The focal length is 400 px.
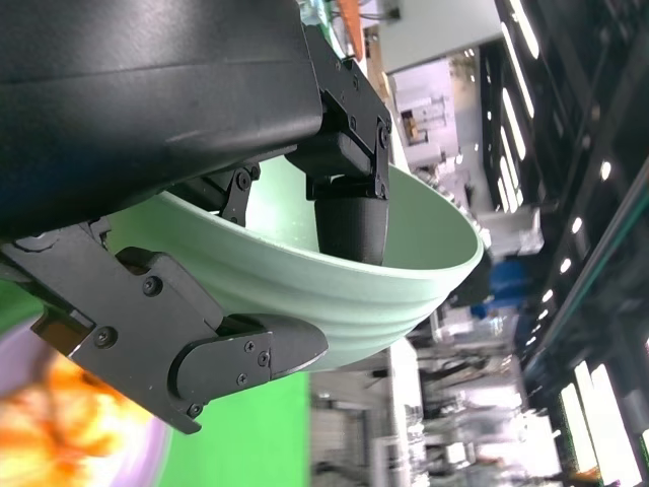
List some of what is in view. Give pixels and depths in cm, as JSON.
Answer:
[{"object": "plate", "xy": [81, 446], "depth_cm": 28.5}]

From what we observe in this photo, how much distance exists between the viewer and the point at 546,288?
6240 millimetres

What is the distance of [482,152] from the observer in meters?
6.054

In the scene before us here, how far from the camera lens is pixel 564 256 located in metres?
6.016

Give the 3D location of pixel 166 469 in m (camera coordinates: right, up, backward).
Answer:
(-0.177, -0.241, -0.422)

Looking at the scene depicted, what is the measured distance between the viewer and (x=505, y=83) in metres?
5.711

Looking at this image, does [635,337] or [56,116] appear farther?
[635,337]

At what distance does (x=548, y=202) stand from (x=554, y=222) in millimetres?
438

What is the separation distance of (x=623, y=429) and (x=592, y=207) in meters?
2.806

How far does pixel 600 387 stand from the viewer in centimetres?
517.5

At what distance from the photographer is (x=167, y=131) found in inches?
2.95

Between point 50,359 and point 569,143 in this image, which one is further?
point 569,143

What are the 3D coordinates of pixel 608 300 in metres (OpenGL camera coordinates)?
(3.708, -0.754, -5.261)

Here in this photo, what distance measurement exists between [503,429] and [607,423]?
6.051ft

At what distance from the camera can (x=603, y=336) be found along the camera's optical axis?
550.2 centimetres

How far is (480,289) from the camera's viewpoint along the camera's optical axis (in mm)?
3385

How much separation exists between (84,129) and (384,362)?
1.965 metres

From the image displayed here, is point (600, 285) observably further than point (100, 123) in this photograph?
Yes
